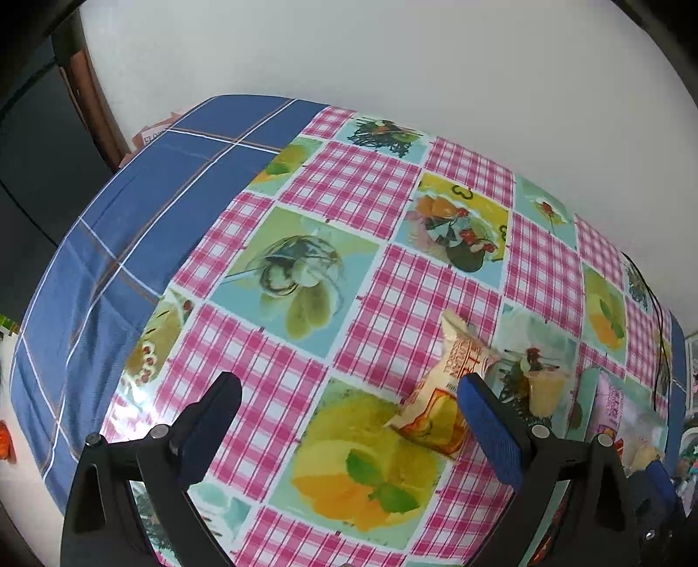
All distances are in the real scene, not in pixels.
Can you estimate how far point (323, 294) is from point (273, 183)? approx. 14cm
In this image, which is closer: point (317, 447) or point (490, 106)? point (317, 447)
Distance from point (228, 257) to point (317, 447)? approx. 18cm
Which of point (323, 294) or point (273, 183) is the shorter distance from the camera? point (323, 294)
Which one is farther, camera-wise: point (391, 428) or point (420, 262)? point (420, 262)
Tell me the distance from the camera to point (228, 257). approx. 23cm
